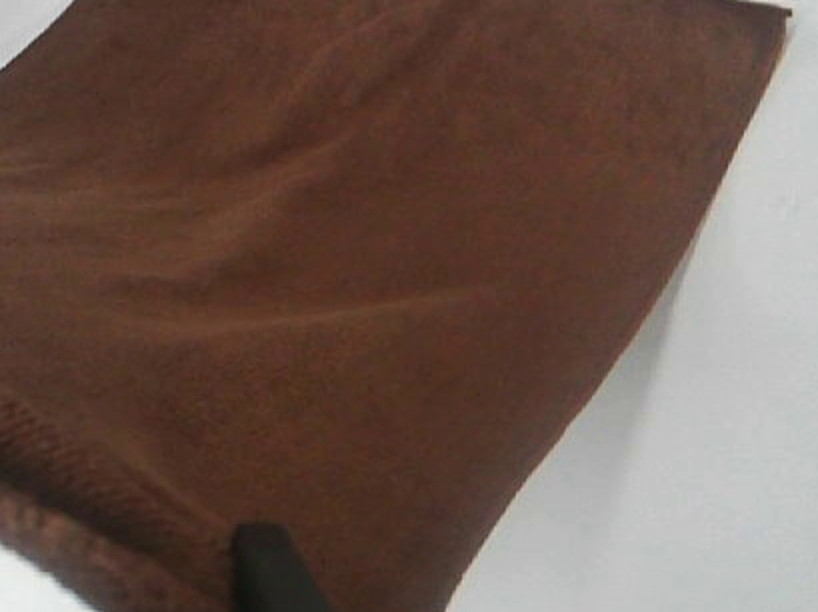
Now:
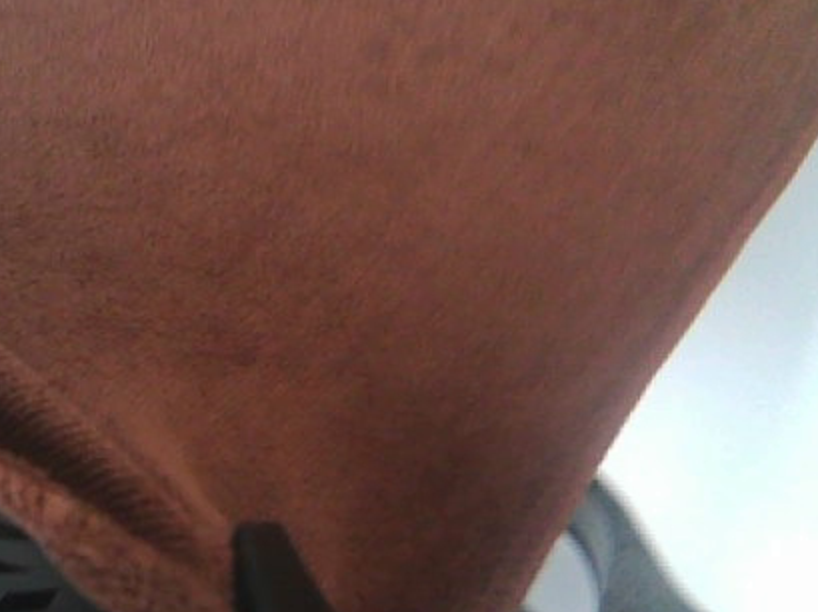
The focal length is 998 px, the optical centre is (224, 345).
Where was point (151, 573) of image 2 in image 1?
on the gripper
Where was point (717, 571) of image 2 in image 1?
out of view
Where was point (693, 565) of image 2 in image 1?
out of view
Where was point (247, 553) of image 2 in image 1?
on the gripper
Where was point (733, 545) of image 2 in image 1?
out of view
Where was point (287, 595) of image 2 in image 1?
on the gripper
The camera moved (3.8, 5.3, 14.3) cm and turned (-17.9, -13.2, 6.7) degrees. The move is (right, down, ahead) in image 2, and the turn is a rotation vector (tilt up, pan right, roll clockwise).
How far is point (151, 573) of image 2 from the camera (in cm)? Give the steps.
Same point in image 1: it moves with the camera, so can't triangulate
Estimated depth ≈ 9.5 cm
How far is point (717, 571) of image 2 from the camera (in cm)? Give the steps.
Same point in image 1: out of view, so can't triangulate
Estimated depth ≈ 29.8 cm
